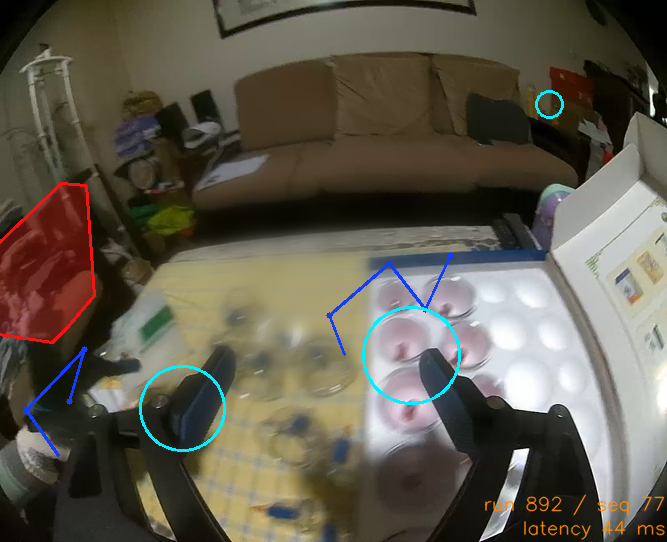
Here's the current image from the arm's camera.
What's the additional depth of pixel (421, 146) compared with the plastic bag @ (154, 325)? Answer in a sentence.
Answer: That's about 53.3cm.
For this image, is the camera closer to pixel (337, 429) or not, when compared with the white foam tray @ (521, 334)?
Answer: Nope.
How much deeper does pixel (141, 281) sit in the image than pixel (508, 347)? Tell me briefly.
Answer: 83.6cm farther.
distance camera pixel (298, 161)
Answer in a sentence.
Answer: It's 100.9cm away.
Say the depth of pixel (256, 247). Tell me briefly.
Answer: Somewhere near 57.0cm.
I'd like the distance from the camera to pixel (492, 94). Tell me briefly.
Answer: 91.9cm from the camera.
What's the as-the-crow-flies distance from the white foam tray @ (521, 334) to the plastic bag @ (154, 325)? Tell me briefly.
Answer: Around 59.3cm, point to point.
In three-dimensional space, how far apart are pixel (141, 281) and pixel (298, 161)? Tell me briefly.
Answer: Close to 95.7cm.
